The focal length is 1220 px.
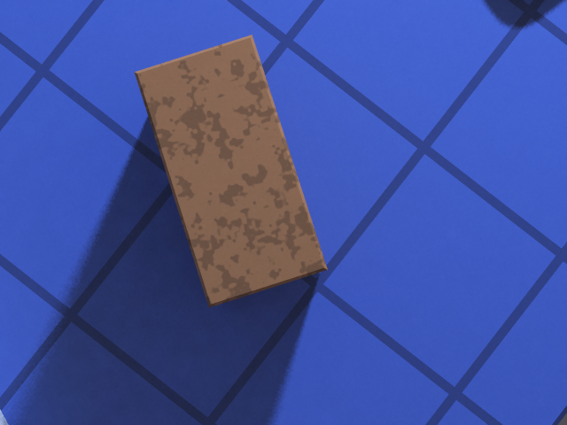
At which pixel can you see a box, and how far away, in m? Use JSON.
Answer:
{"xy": [230, 171], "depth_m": 0.339}

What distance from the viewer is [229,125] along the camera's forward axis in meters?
0.339

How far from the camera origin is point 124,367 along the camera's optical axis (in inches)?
15.48

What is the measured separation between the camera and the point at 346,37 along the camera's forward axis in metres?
0.398

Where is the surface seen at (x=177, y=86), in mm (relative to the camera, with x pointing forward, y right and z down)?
(340, -29, -35)

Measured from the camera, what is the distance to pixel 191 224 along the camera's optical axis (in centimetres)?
33.8

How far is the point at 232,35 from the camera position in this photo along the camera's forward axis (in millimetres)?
398

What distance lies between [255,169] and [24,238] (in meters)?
0.097

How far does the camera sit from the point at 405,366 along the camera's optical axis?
39.3cm

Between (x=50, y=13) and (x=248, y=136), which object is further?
(x=50, y=13)

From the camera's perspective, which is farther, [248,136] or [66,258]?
[66,258]

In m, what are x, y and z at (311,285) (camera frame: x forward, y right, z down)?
(0.394, 0.009, 0.024)

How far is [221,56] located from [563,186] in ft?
0.415

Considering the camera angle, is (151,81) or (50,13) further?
(50,13)

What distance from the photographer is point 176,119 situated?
339mm

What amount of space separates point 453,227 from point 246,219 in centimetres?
8.7

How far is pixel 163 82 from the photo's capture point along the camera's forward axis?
1.115 ft
